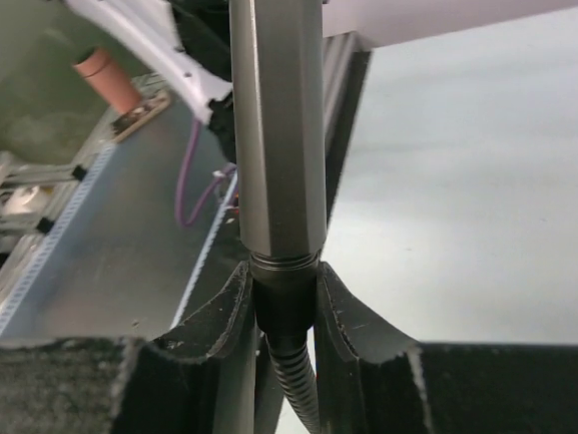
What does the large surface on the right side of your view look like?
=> A plain, pale whitish surface
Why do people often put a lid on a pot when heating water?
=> A lid keeps heat and steam in, so the water boils sooner.
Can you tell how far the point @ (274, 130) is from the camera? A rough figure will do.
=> 10 cm
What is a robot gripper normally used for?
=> It is used for grasping, holding and moving objects.
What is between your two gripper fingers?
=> A dark faceted rod with a ribbed lower end
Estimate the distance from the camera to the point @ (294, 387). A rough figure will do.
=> 14 cm
